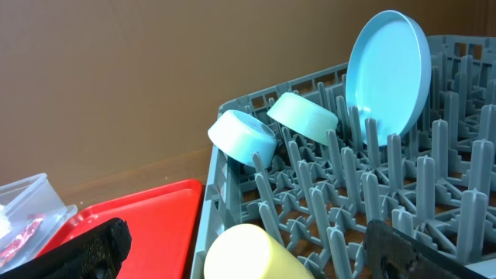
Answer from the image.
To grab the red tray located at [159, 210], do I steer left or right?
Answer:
From what I can see, left.
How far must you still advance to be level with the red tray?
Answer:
290 mm from the fingertips.
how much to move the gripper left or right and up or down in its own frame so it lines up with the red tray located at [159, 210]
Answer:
Go 159 mm left and 238 mm down.
